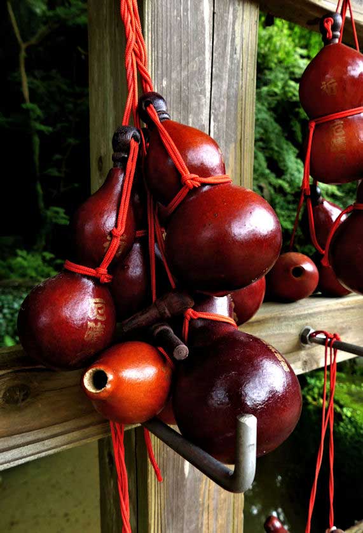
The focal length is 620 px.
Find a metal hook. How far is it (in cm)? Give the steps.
Position in the image: (208, 462)
Endpoints: (142, 425), (254, 464)
Span in pixels = sqrt((254 - 142)^2 + (464 - 425)^2) = 119 px
Actual span ≈ 7.3 cm
Distance from the camera = focal length * actual span / span in pixels = 620 * 7.3 / 119 = 38.0 cm
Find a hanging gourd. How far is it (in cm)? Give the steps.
Position in the image: (205, 209)
Endpoints: (144, 95), (245, 285)
Span in pixels = sqrt((245 - 144)^2 + (285 - 95)^2) = 215 px
Actual span ≈ 15.5 cm
Distance from the camera = focal length * actual span / span in pixels = 620 * 15.5 / 215 = 44.7 cm
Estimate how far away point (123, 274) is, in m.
0.492
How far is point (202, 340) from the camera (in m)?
0.455
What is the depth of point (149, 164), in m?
0.474
